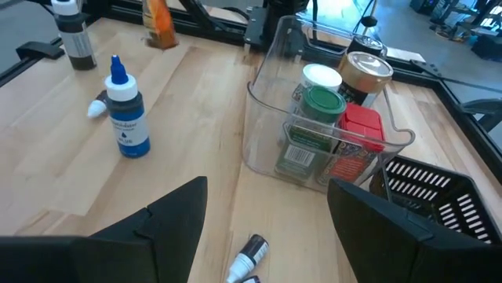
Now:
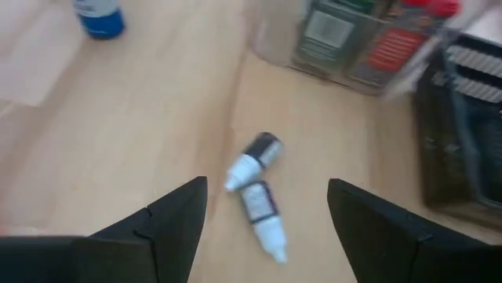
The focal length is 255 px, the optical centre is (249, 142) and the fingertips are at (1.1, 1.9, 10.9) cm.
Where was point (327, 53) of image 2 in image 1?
[300, 169]
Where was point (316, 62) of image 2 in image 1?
[293, 174]
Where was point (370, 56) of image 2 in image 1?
[332, 171]
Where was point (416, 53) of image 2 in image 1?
[364, 170]
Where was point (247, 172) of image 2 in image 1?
[243, 269]
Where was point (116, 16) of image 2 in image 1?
[145, 144]
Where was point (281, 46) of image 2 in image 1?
[267, 161]
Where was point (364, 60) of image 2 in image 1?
[328, 173]
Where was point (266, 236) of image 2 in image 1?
out of view
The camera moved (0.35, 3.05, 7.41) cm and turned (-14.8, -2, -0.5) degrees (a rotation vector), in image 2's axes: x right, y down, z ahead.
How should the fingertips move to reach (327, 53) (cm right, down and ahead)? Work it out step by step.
Same point in image 1: (300, 169)
Lens distortion: small
Corrected for the turn = (300, 169) rotated by (14.8, 2, 0.5) degrees = (310, 103)
Parallax in y = 103 − 53 = 50 px
Pixels from centre = 103 − 142 = -39 px
Depth = (focal length × move down − pixels from centre × move ahead) / parallax = (255 × 3.05 − (-39) × 7.41) / 50 = (777.75 − (-288.99)) / 50 = 1066.74 / 50 = 21.3 cm
Right of the camera = (x − centre x) × depth / focal length = (327 − 249) × 21.3 / 255 = 6.5 cm
Down from the camera = (y − centre y) × depth / focal length = (53 − 142) × 21.3 / 255 = -7.4 cm
From the fingertips = (right, down, depth) − fingertips = (6.5, -7.4, 21.3) − (1.1, 1.9, 10.9) = (5.4, -9.3, 10.4) cm
Between the fingers? no
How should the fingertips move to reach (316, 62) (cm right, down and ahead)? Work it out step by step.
Same point in image 1: (293, 174)
Lens distortion: small
Corrected for the turn = (293, 174) rotated by (14.8, 2, 0.5) degrees = (302, 108)
Parallax in y = 108 − 62 = 46 px
Pixels from centre = 108 − 142 = -34 px
Depth = (focal length × move down − pixels from centre × move ahead) / parallax = (255 × 3.05 − (-34) × 7.41) / 46 = (777.75 − (-251.94)) / 46 = 1029.69 / 46 = 22.4 cm
Right of the camera = (x − centre x) × depth / focal length = (316 − 249) × 22.4 / 255 = 5.9 cm
Down from the camera = (y − centre y) × depth / focal length = (62 − 142) × 22.4 / 255 = -7.0 cm
From the fingertips = (right, down, depth) − fingertips = (5.9, -7.0, 22.4) − (1.1, 1.9, 10.9) = (4.8, -8.9, 11.5) cm
Between the fingers? no
